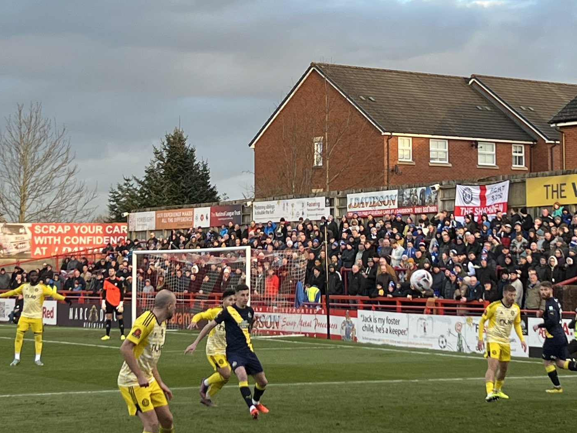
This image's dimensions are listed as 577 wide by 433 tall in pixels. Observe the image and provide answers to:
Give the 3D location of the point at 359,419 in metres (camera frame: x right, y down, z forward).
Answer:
(0.96, 2.76, 14.89)

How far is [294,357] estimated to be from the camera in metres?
26.1

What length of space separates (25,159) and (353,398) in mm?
57487

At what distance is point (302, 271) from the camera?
36.2m

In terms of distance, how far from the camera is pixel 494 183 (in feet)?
120

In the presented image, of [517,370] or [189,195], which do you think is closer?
[517,370]

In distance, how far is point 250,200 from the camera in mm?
48060

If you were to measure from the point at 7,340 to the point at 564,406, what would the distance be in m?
20.8

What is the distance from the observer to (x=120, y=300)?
36.1 metres

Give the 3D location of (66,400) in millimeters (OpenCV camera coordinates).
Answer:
(-3483, 2887, 17189)

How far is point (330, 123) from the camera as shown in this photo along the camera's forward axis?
190ft

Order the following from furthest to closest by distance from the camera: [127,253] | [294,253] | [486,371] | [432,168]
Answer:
[432,168], [127,253], [294,253], [486,371]

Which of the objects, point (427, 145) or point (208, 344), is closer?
point (208, 344)

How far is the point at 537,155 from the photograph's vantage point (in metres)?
59.0

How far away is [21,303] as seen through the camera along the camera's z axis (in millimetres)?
38460

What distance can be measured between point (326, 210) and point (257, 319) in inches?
363

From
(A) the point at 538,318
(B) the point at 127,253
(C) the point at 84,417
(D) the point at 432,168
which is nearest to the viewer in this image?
(C) the point at 84,417

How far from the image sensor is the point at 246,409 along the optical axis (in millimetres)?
16122

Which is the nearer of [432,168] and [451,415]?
[451,415]

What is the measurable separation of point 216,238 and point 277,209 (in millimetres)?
3309

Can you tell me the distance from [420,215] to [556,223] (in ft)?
31.1

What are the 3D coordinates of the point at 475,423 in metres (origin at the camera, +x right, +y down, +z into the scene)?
(2.50, 2.76, 14.66)

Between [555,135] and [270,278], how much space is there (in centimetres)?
2786
